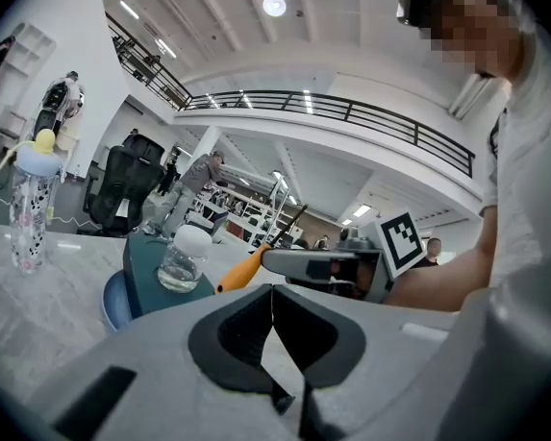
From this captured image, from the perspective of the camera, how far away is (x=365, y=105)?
2.027 m

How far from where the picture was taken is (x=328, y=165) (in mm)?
3096

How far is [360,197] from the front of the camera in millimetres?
3595

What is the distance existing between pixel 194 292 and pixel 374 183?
11.754 feet

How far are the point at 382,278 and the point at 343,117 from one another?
3.035m

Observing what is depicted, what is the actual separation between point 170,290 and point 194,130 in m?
4.824

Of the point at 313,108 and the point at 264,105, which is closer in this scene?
the point at 313,108

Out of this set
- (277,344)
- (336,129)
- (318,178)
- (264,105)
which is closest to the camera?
(277,344)

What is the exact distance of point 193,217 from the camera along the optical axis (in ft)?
8.435

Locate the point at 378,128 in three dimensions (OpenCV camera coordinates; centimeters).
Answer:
(183.7, -160.5, 198.7)

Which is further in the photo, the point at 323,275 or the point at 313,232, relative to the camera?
the point at 313,232

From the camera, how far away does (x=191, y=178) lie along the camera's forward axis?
1.878 meters

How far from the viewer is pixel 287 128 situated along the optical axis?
2.205 meters

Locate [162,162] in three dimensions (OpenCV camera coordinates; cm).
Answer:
(-419.2, -211.8, 433.5)

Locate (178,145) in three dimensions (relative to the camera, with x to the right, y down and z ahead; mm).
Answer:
(-3691, -2831, 4478)

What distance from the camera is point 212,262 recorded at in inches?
22.76

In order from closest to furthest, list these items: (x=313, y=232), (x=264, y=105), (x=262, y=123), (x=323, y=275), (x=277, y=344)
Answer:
(x=323, y=275)
(x=277, y=344)
(x=262, y=123)
(x=264, y=105)
(x=313, y=232)

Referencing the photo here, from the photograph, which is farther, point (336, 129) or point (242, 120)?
point (242, 120)

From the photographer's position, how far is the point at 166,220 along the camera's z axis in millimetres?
2016

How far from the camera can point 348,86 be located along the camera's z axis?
7.382 ft

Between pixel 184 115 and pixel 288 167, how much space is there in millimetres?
3450

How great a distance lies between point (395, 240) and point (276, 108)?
3.481 metres

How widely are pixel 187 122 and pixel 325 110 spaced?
11.763 ft
